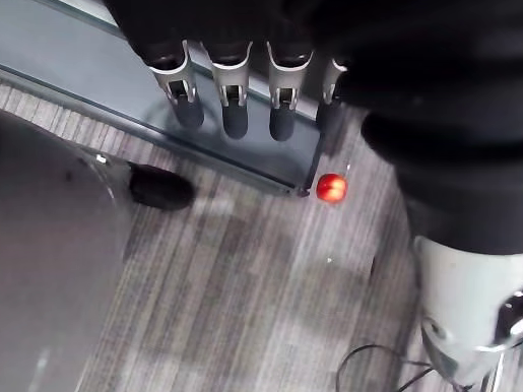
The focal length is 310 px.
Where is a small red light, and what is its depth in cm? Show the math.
Location: (331, 189)
Endpoints: (332, 173), (332, 203)
Apparent span = 203 − 173 = 30 px
Physical span ≈ 6.1 cm
Depth = focal length × physical span ÷ apparent span = 310 × 6.1 ÷ 30 = 63.0 cm
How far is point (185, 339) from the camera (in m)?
0.572
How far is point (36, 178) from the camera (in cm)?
15.3
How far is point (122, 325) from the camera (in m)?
0.535
